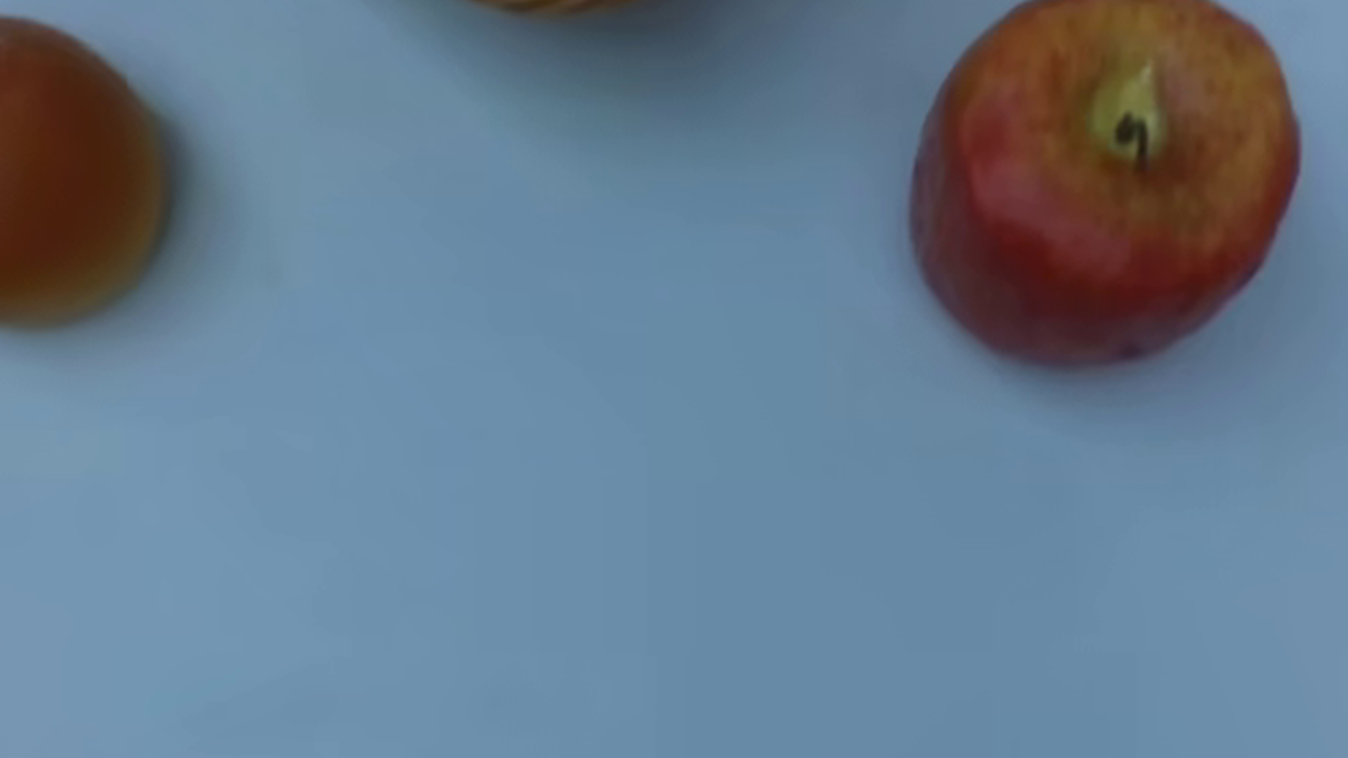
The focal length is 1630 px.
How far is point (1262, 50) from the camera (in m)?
0.319
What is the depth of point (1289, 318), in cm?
37.6
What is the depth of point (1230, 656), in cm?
35.9
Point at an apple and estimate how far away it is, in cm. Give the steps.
Position in the image: (1108, 166)
Endpoints: (928, 116), (1275, 231)
Size in pixels = √((1275 - 928)² + (231 - 116)²) = 366 px
Physical size ≈ 7.0 cm
Distance = focal length × physical size / size in pixels = 1630 × 7.0 / 366 = 31.2 cm
